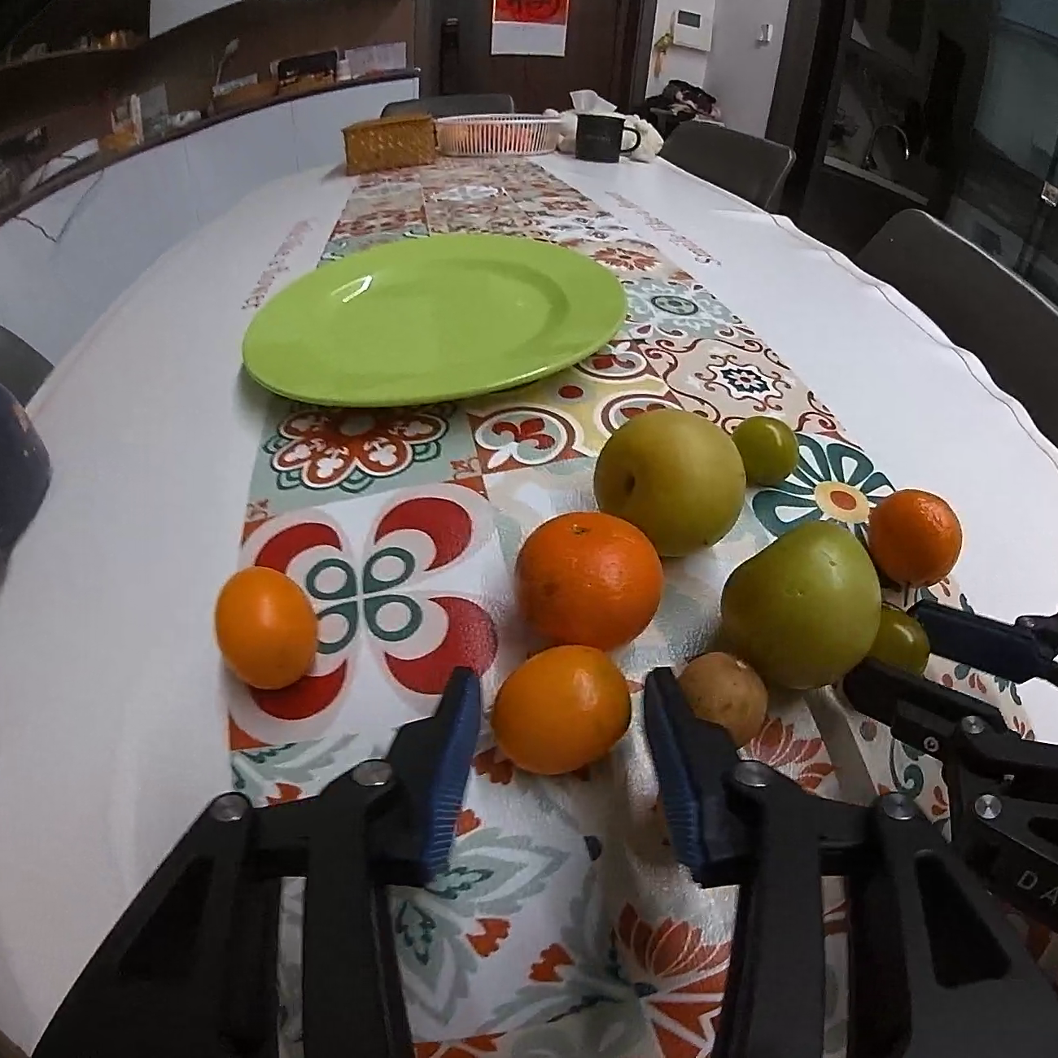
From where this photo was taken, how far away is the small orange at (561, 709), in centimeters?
11.3 cm

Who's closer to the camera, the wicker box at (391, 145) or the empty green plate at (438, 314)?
the empty green plate

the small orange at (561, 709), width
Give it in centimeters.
3.6 cm

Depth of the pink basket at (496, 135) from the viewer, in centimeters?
66.2 cm

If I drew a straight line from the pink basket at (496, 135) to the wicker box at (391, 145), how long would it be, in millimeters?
193 mm

